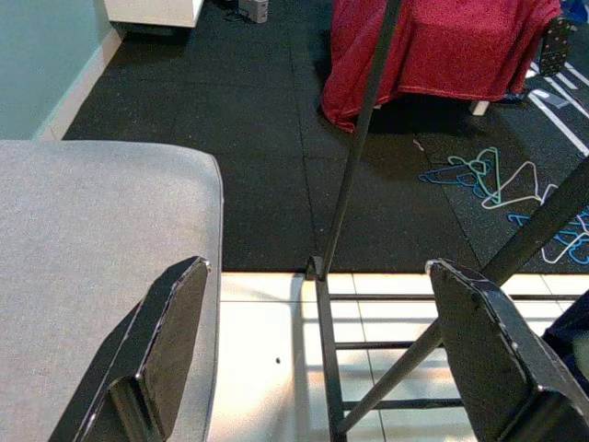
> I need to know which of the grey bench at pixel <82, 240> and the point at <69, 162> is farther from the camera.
The point at <69, 162>, it's more distant.
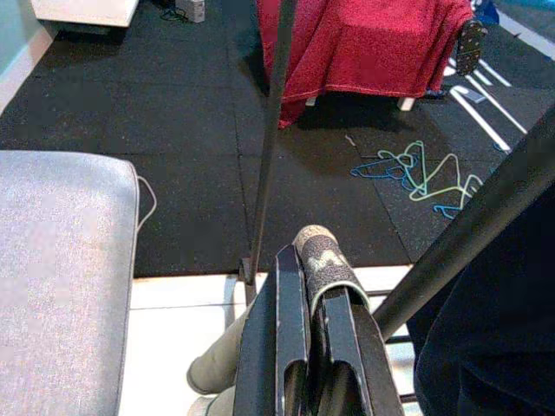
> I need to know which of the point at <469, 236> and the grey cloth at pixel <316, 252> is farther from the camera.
The point at <469, 236>, it's more distant.
